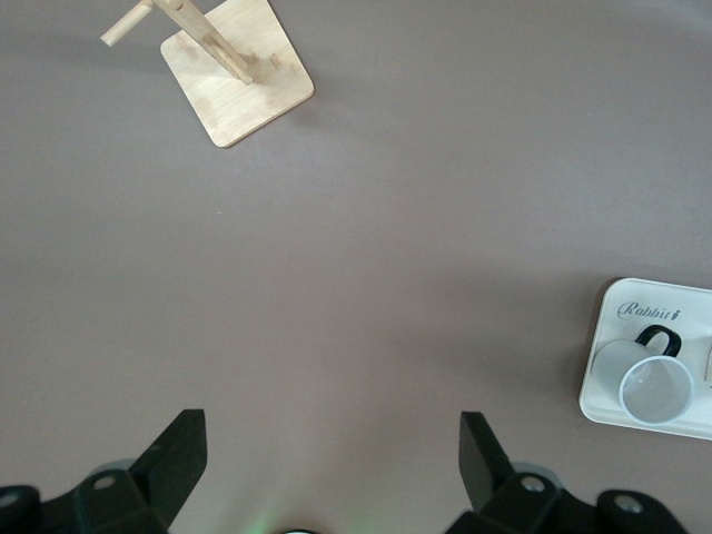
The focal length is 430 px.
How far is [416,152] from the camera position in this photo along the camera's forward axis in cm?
60.2

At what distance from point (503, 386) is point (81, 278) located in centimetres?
65.5

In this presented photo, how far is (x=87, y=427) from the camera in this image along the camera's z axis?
68.0 centimetres

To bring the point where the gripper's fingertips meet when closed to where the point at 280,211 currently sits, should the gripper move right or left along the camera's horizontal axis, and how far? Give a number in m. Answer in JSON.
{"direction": "left", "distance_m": 0.103}

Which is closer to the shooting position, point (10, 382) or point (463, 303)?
point (463, 303)

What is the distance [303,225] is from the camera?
622 millimetres

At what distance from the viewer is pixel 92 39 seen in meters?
0.596

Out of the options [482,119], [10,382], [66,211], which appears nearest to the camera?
[482,119]

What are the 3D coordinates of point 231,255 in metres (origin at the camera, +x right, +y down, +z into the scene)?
(-0.187, -0.024, 0.632)

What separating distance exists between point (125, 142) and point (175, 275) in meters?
0.202

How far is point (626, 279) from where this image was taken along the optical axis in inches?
23.99

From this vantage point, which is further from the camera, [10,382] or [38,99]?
[10,382]

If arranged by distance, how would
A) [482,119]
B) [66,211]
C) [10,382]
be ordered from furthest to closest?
[10,382]
[66,211]
[482,119]

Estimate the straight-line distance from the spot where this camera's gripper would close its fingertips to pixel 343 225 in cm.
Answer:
47.4

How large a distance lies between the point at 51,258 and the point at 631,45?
876 millimetres

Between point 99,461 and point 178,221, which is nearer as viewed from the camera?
point 178,221

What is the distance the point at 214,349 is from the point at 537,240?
504 mm

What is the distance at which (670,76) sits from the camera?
575 millimetres

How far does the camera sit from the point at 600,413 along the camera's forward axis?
63.5 centimetres

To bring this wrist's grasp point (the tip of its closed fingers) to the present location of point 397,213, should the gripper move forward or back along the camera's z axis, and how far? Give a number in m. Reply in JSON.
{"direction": "forward", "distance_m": 0.450}

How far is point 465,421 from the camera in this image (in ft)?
0.469

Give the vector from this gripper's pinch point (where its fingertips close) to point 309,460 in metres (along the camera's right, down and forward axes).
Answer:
(-0.067, 0.233, 0.509)

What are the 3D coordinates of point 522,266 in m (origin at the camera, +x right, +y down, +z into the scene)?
(0.234, -0.008, 0.619)

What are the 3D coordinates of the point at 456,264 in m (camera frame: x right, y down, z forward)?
(0.140, -0.011, 0.622)

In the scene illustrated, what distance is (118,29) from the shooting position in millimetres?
370

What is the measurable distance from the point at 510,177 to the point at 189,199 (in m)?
0.458

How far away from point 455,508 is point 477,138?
0.565 meters
